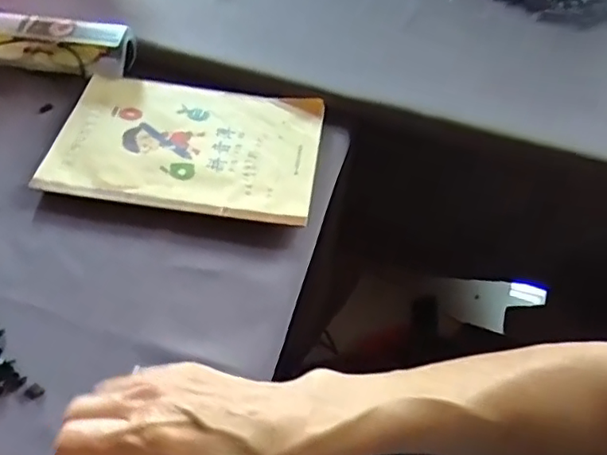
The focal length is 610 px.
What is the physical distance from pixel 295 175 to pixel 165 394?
0.823ft

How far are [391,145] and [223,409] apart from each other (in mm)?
355

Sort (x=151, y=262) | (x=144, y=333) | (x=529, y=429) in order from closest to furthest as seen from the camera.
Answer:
(x=529, y=429), (x=144, y=333), (x=151, y=262)

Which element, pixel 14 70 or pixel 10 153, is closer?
pixel 10 153

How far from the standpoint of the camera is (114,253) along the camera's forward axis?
1.419 ft

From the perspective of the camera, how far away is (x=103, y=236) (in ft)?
1.45

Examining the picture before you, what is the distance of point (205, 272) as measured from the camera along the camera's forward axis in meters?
0.43

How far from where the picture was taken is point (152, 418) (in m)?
0.26

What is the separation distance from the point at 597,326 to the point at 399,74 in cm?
41.3

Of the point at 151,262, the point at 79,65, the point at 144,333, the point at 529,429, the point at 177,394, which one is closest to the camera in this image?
the point at 177,394

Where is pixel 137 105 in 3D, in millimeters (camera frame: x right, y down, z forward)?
(-144, -106, 524)

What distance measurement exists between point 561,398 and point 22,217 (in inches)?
15.03

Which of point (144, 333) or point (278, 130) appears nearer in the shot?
point (144, 333)

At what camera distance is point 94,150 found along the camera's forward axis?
19.04 inches

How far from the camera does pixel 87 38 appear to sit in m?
0.54

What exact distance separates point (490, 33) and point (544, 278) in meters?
0.30

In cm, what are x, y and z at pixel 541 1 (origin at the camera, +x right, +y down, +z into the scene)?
(28.3, -26.8, 72.4)

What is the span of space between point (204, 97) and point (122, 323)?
230mm

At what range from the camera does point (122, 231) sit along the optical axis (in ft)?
1.46

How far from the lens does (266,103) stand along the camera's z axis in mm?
544

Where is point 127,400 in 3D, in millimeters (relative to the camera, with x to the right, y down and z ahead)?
(-80, 78, 274)

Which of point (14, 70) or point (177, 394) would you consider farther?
point (14, 70)

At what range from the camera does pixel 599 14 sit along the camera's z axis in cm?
73.7
